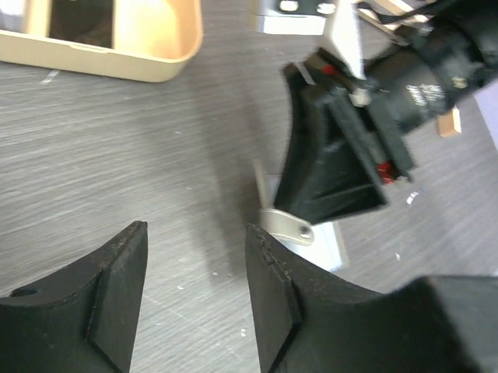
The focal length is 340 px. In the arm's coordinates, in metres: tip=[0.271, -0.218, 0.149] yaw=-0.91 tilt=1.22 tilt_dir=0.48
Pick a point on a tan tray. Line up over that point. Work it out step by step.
Tan tray: at (158, 39)
Spot straight below the gripper: (123, 256)
Offset right in the image ≈ 0.013 m
Offset up in the image ≈ 0.194 m
Image right, in the arm's axes = (cos(yaw), sin(yaw)) = (cos(-0.91), sin(-0.91)) = (0.614, -0.790)
Image up, in the arm's axes = (-sin(yaw), cos(yaw)) = (0.790, 0.614)
Move = offset right * image right + offset up * image up = 0.013 * (0.614, -0.790) + 0.194 * (0.790, 0.614) = (0.161, 0.109) m
Goal = tip + move = (0.271, -0.218) + (0.161, 0.109) = (0.432, -0.109) m
Length of the move = sqrt(0.161^2 + 0.109^2) = 0.194 m
Lined up already (within 0.02 m)? 0.194 >= 0.02, so no
